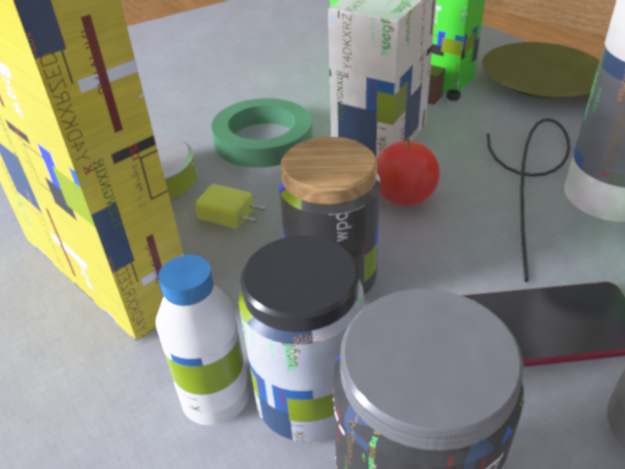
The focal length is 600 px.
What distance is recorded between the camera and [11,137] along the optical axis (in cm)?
44.0

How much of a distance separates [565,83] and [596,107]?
0.276m

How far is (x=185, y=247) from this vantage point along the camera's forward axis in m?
0.563

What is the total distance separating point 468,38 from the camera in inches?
28.92

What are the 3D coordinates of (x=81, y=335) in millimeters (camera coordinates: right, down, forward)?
(-183, 80, 488)

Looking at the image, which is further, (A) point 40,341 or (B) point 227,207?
(B) point 227,207

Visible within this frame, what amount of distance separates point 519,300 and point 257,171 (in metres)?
0.311

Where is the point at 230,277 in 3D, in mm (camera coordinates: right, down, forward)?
(-71, 37, 531)

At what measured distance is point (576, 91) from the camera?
29.50 inches

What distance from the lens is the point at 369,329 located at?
0.280 meters

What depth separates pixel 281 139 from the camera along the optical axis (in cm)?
65.6

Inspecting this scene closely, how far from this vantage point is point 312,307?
32.8 centimetres

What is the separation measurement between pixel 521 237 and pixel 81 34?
400 mm

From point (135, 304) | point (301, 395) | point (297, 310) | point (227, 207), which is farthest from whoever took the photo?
point (227, 207)

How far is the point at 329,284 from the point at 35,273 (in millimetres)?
327

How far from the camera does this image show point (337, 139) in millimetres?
469

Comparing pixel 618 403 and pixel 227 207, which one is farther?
pixel 227 207
